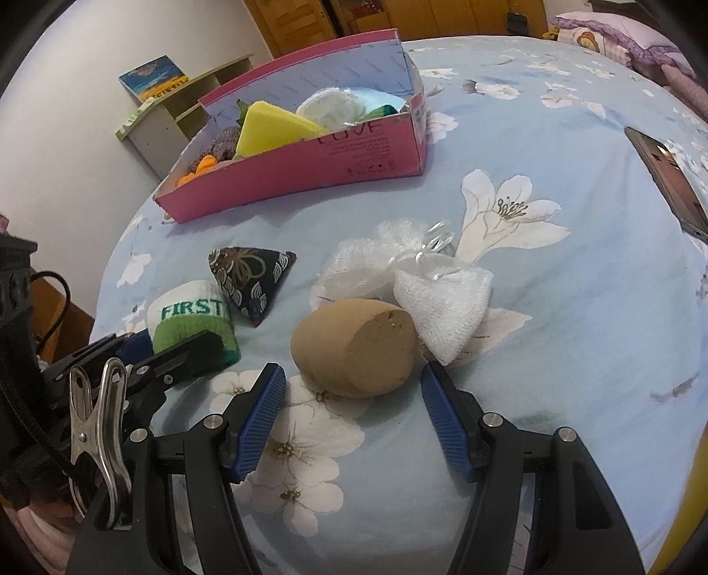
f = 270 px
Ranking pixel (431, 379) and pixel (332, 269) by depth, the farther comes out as pixel (332, 269).
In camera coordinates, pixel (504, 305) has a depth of 10.1 cm.
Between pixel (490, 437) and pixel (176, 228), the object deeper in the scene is pixel (176, 228).
